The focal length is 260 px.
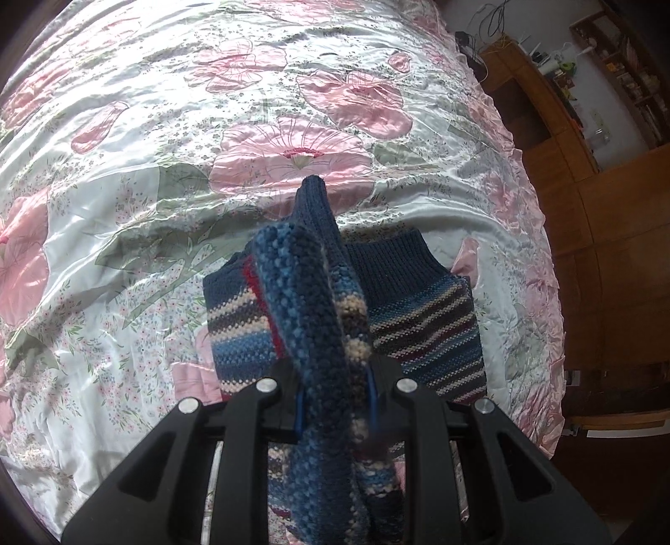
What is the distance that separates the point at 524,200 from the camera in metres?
0.545

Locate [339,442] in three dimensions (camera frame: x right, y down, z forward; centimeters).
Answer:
(0.1, 6.9, 9.1)

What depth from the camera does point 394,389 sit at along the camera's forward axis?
3.28 inches

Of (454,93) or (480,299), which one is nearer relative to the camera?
(480,299)

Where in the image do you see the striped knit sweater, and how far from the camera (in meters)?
[423,318], 0.310 meters

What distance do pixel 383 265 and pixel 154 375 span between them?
0.301m

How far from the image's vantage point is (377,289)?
302 mm

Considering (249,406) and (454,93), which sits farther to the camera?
(454,93)

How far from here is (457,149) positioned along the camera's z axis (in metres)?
0.437

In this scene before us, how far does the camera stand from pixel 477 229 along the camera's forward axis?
1.346 feet

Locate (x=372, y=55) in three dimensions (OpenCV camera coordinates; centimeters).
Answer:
(8.0, -48.9, 41.2)

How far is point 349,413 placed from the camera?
95mm

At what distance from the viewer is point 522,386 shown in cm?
40.0

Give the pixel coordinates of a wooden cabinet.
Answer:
[606, 234]

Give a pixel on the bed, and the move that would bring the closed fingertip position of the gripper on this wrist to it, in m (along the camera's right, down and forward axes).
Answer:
[125, 251], offset (-0.220, -0.060, 0.071)

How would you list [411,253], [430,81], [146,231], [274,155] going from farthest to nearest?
[430,81], [411,253], [274,155], [146,231]

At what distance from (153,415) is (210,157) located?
0.307 m

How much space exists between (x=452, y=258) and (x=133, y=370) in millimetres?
461

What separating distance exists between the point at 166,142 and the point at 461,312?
1.510 feet

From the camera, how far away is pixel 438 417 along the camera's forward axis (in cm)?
6.7
